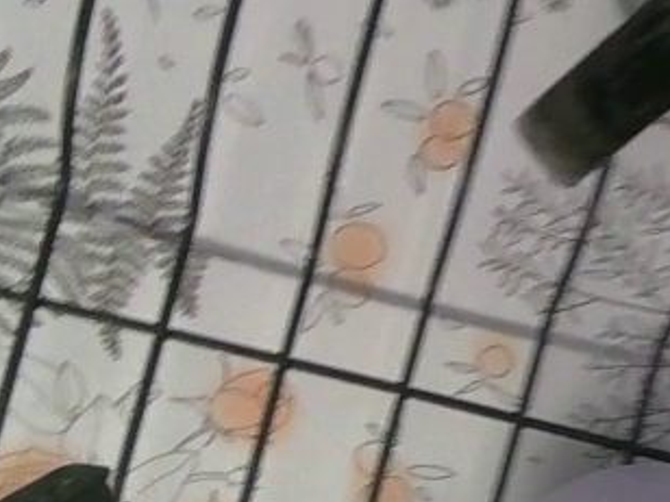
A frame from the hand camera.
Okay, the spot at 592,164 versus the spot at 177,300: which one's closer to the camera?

The spot at 592,164.

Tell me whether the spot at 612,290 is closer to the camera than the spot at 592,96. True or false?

False.

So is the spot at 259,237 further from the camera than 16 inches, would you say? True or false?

False.

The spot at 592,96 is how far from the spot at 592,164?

0.6 inches.

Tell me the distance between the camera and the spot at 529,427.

9.0 inches.

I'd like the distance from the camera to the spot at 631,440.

8.9 inches.

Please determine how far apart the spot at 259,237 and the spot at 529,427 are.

3.1 inches.

